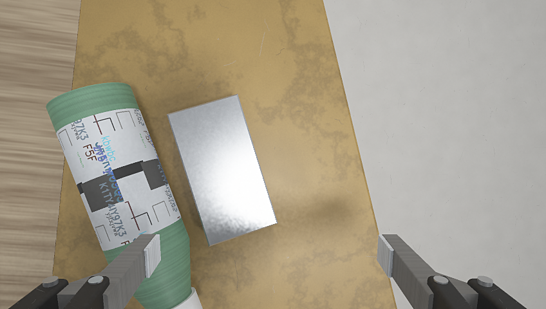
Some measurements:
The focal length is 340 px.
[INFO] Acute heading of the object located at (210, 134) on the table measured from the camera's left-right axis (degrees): 73
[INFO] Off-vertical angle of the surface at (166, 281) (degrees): 60
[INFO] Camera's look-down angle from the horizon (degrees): 84
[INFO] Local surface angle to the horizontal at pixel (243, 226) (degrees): 0
